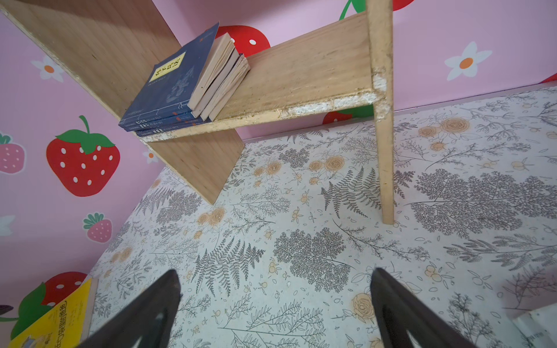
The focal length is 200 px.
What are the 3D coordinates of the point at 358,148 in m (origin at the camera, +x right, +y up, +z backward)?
(0.174, 0.042, -0.410)

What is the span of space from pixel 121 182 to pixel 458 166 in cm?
89.6

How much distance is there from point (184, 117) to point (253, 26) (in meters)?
0.29

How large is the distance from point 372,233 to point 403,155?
156mm

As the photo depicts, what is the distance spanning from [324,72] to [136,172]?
767mm

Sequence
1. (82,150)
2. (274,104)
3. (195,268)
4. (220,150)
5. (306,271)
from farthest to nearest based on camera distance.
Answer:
(82,150) → (220,150) → (195,268) → (306,271) → (274,104)

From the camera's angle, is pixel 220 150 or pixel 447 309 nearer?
pixel 447 309

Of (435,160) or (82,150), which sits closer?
(435,160)

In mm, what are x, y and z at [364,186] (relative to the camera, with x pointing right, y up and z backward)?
(159, -27, -349)

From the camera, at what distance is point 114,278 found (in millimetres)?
472

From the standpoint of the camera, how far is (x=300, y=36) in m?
0.32

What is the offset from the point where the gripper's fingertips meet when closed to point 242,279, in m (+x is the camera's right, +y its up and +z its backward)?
(-0.056, -0.127, -0.241)

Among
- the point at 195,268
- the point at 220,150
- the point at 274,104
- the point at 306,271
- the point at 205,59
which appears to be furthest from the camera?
the point at 220,150

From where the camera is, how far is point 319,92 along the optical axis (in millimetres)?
188

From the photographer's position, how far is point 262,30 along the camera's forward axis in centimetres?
41.5

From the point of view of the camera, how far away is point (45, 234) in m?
0.51

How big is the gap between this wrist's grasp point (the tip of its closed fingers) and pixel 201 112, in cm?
20.6

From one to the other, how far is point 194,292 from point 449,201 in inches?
17.31

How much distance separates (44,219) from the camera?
511 mm

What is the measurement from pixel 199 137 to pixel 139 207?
368 mm

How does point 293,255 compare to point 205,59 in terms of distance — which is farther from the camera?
point 293,255

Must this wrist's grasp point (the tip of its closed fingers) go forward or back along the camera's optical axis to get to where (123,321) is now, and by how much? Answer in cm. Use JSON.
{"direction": "back", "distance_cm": 3.1}

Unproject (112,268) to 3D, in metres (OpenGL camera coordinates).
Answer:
(-0.419, -0.235, -0.500)

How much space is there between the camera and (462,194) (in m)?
0.28

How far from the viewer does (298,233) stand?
0.35 m

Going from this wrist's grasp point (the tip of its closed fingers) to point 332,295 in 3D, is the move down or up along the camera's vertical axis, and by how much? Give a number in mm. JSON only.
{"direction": "down", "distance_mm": 111}

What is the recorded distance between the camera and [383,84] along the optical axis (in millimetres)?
151
